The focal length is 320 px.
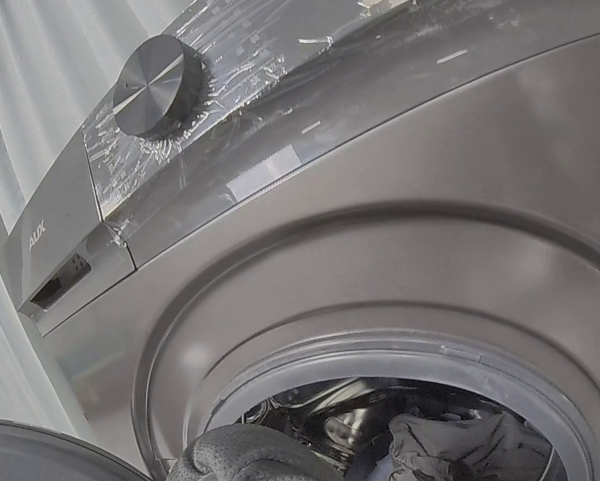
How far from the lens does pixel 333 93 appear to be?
14.4 centimetres

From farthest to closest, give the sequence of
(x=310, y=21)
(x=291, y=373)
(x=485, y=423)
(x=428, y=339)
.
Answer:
(x=485, y=423) → (x=291, y=373) → (x=428, y=339) → (x=310, y=21)

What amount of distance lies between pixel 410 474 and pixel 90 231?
413 millimetres

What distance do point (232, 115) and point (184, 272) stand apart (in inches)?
3.80

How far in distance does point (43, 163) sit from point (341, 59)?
1.184 metres

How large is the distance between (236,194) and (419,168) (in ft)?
0.291

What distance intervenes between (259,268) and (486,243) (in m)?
0.117

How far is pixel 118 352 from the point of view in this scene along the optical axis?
0.224 metres

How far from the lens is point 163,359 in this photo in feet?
0.715

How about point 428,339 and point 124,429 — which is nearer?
point 428,339

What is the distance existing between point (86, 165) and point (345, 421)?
54.6cm

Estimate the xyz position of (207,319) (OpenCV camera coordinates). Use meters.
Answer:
(-0.060, 0.052, 0.199)

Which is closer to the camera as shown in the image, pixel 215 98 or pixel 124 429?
pixel 215 98

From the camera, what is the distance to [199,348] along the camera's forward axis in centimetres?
20.7

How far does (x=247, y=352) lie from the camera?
0.644ft

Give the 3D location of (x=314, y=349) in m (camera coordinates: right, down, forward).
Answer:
(0.009, 0.061, 0.175)

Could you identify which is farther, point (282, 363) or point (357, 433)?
point (357, 433)

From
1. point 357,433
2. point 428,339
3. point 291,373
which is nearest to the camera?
point 428,339

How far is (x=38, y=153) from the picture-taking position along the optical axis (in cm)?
88.7

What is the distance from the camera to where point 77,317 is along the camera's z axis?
0.760 feet

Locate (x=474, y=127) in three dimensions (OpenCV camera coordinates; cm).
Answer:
(7.5, -5.0, 13.1)

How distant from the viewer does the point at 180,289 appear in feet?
0.628

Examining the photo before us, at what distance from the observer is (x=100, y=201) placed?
189 mm
